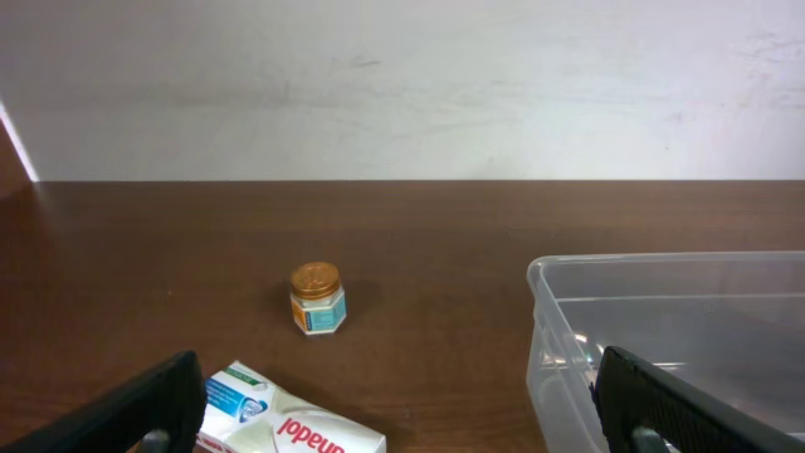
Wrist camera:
**Question:** If an object at the centre and the container @ (702, 310) were listed from left to right, would the container @ (702, 310) be listed before or after the centre object?
**Answer:** After

**Question:** Measuring sideways from the container @ (702, 310), which edge of the frame, left or right, could a ruler reach only in the longest distance?
**Answer:** Left

**Question:** To push the jar away from the gripper, which side of it should your hand go on, right or left, as seen from the camera?
**Answer:** Right

